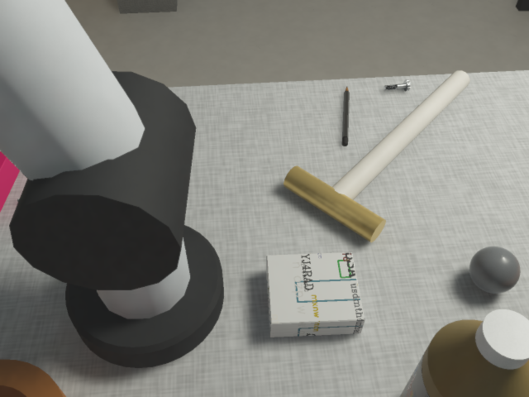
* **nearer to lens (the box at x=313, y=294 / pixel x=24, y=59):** pixel x=24, y=59
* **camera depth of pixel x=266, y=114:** 25.6 inches
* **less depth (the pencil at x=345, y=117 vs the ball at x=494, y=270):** the ball
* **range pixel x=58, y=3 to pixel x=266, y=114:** 15.7 inches
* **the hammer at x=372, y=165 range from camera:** 22.0 inches
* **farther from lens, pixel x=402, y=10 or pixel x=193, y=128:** pixel x=402, y=10
